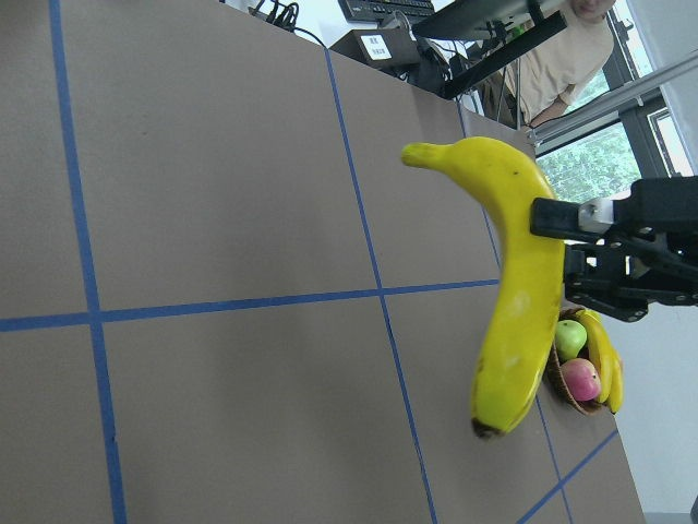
Please provide the camera-relative position of the banana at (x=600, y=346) as an (x, y, z) triple in centimeters, using the convention x right, y down, z forward.
Answer: (52.0, 17.1, 104.6)
